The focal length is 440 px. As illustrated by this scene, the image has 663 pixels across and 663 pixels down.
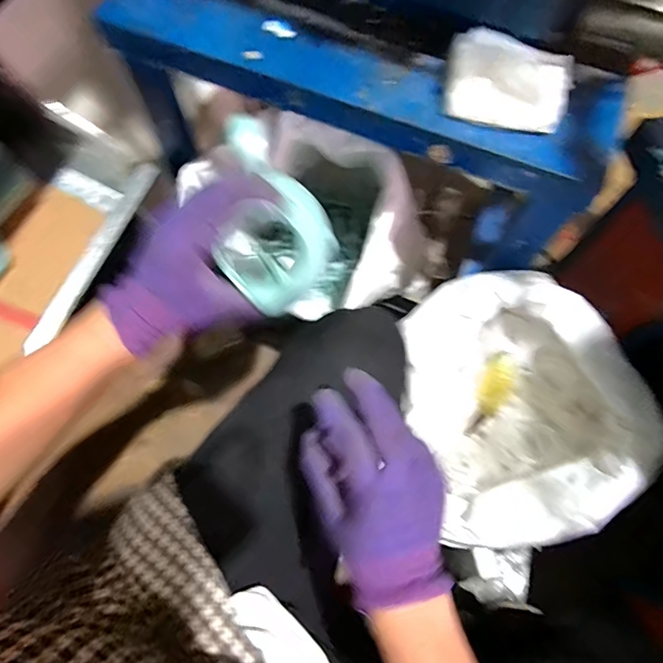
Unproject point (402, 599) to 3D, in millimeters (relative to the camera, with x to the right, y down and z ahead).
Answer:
(48, 179, 295)

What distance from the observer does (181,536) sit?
1.282ft

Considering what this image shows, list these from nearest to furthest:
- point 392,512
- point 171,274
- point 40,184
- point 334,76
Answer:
point 392,512 → point 171,274 → point 334,76 → point 40,184

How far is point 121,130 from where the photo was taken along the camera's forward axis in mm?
929

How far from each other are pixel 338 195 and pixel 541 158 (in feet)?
2.110

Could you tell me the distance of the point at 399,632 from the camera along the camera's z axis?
11.40 inches

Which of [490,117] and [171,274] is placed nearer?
[171,274]

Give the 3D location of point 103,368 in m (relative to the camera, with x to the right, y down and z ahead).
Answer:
(-0.184, 0.030, 0.356)

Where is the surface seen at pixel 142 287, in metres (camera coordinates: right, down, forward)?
(-0.145, -0.034, 0.339)

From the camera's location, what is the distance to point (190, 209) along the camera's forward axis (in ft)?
1.109

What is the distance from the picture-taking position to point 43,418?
0.348 metres

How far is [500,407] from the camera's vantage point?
67.4cm

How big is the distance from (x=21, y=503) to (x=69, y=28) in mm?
886

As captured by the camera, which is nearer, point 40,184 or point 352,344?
point 352,344

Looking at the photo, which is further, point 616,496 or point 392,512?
point 616,496

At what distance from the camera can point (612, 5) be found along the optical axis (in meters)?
0.477

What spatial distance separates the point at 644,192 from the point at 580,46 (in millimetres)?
252

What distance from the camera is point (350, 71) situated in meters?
0.526

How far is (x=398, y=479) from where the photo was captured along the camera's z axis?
292mm

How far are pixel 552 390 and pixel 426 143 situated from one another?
0.433 metres

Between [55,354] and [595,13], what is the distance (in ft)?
2.103

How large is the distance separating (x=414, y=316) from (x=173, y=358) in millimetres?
523

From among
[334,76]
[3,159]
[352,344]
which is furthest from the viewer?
[3,159]
